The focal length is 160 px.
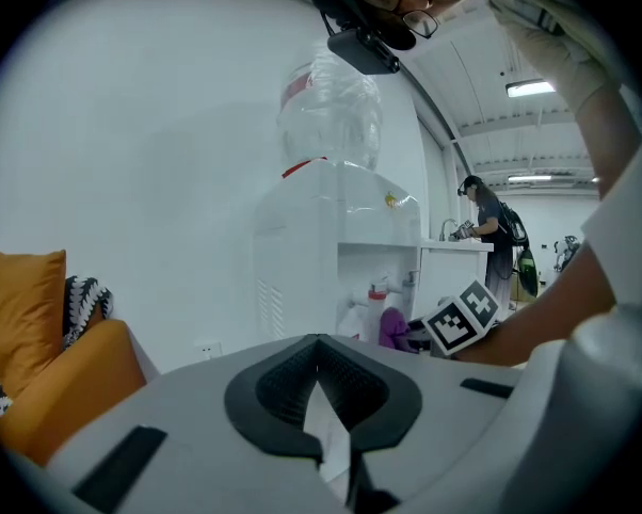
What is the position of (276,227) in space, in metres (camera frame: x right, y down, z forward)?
(-0.076, -0.051, 0.269)

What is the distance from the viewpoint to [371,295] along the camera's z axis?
0.743 feet

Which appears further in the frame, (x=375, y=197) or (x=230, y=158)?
(x=230, y=158)

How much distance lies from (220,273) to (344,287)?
1.273ft

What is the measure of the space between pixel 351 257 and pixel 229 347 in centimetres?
50.7

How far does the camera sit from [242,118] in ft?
1.337

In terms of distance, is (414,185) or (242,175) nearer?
(242,175)

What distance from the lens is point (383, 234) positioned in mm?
253

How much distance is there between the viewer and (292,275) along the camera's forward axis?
0.758 ft

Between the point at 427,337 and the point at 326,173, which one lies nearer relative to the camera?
the point at 326,173

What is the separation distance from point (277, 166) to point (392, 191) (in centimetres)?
42.0

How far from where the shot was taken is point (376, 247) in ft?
0.972

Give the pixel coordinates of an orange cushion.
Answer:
(15,306)

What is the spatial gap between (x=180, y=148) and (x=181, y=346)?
601mm

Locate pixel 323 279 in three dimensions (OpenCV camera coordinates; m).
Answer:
(0.003, 0.027, 0.187)

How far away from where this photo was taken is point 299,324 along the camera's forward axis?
0.223 m

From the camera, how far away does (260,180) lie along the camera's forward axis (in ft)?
1.580

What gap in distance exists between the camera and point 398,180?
96.2 centimetres

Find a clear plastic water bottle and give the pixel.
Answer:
(332, 113)
